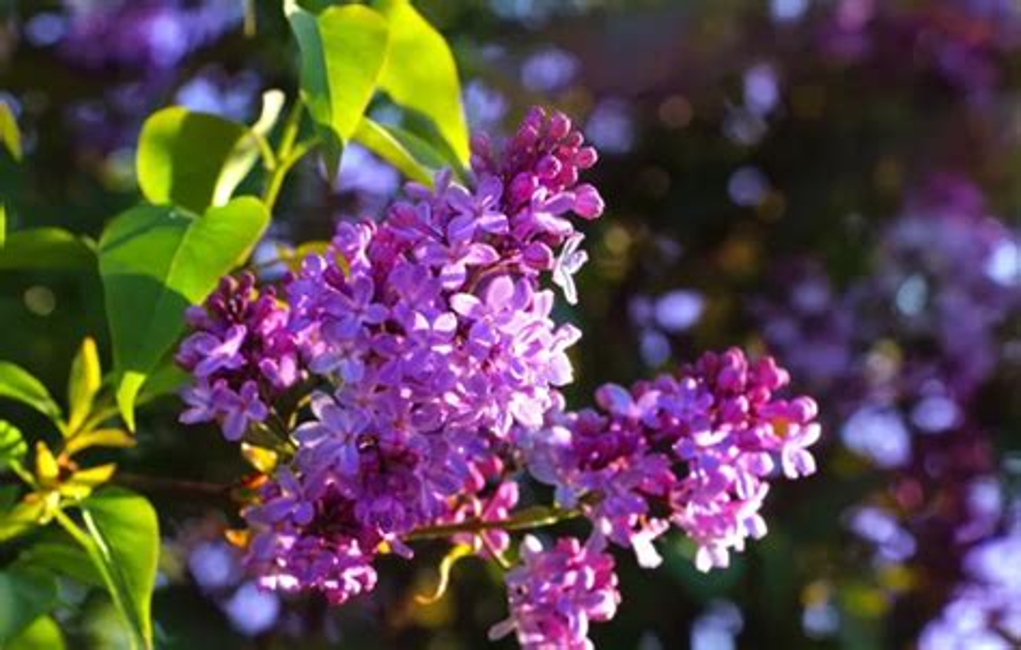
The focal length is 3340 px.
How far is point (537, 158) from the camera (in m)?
0.608
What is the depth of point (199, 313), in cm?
61.3
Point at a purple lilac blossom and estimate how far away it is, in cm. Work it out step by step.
Pixel: (423, 360)
Endpoints: (294, 588), (561, 115)
Apparent size = √((561 − 294)² + (588 − 115)²) = 543 px
Actual size ≈ 9.7 cm
Distance from the camera = focal length × actual size ÷ apparent size = 3340 × 9.7 ÷ 543 = 59.7 cm
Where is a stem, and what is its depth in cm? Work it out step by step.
Pixel: (496, 524)
Endpoints: (406, 537), (580, 511)
Apparent size = √((580 − 406)² + (537 − 511)²) = 176 px
Actual size ≈ 3.4 cm
Distance from the camera = focal length × actual size ÷ apparent size = 3340 × 3.4 ÷ 176 = 64.5 cm
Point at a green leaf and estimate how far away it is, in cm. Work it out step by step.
Pixel: (166, 278)
Endpoints: (117, 401), (244, 196)
Apparent size = √((244 − 117)² + (401 − 196)²) = 241 px
Actual size ≈ 4.4 cm
Distance from the camera = focal length × actual size ÷ apparent size = 3340 × 4.4 ÷ 241 = 61.0 cm
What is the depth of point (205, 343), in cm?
60.8
